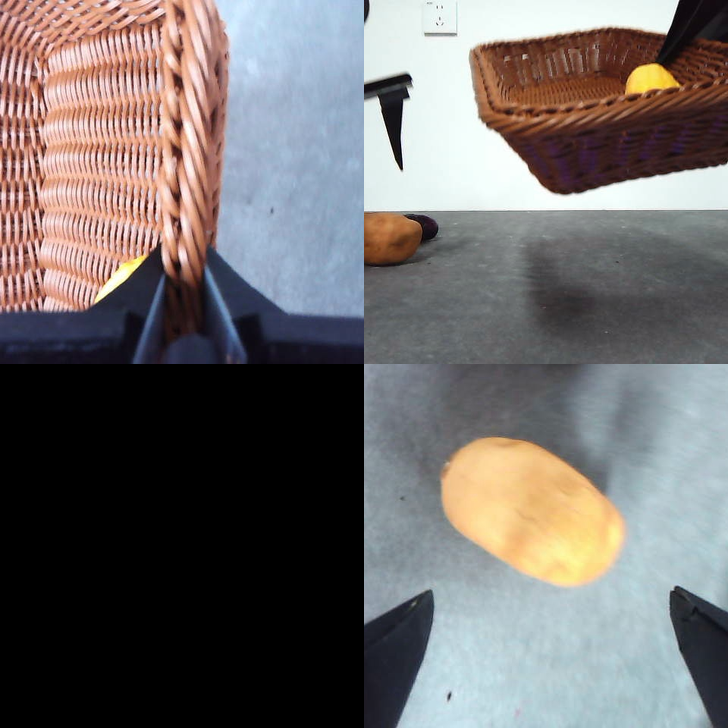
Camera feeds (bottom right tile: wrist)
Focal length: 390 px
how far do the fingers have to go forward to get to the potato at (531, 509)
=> 4.4 centimeters
